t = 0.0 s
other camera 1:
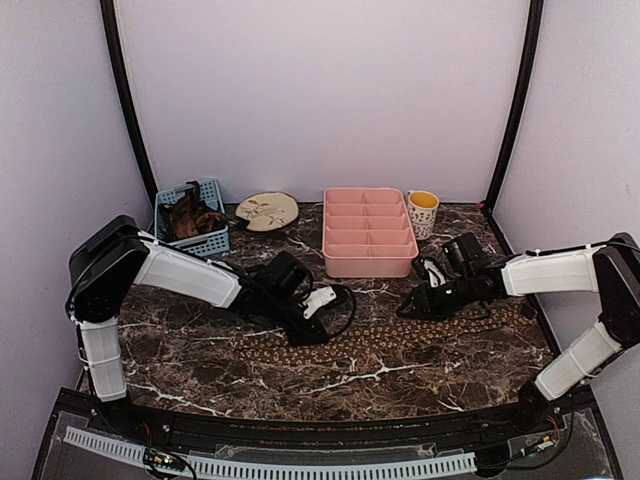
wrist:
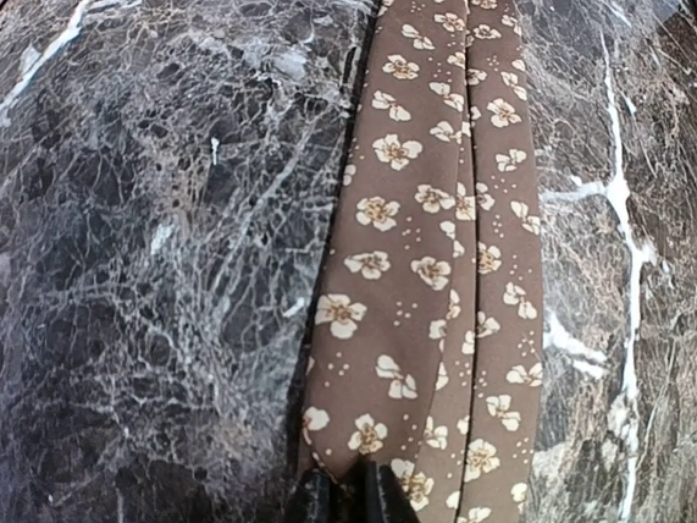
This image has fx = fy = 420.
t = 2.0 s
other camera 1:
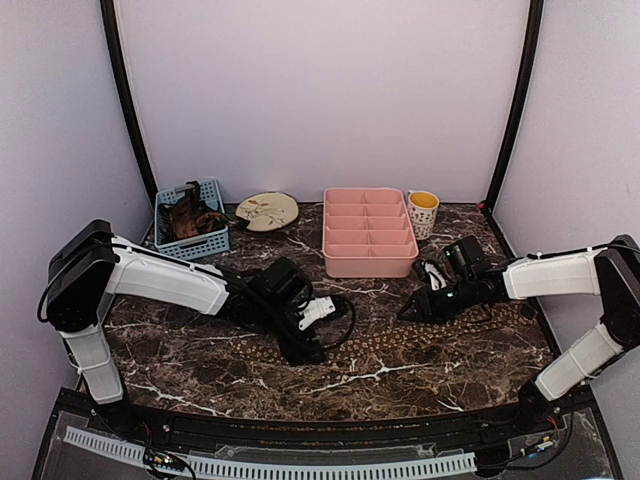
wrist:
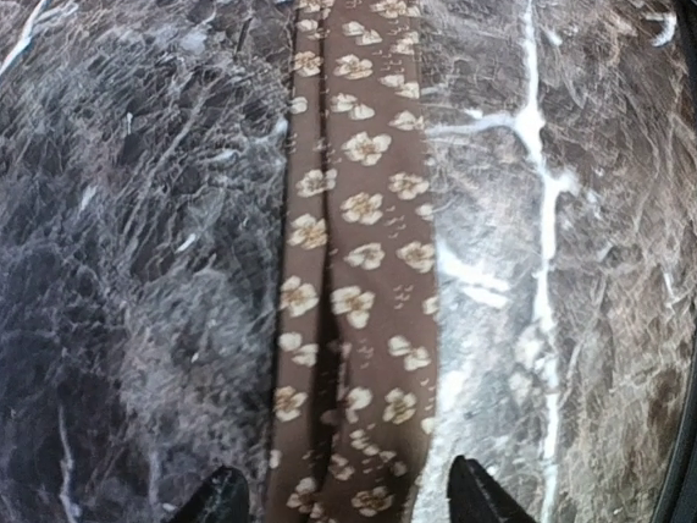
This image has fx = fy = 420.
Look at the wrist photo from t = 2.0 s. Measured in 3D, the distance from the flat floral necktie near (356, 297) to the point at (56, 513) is 0.130 meters.
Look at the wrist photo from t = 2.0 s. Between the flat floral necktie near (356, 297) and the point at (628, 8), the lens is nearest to the flat floral necktie near (356, 297).
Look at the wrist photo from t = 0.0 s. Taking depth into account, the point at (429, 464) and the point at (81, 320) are 0.100 meters apart.
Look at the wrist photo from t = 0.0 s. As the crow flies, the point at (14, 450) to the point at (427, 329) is 0.119 meters.
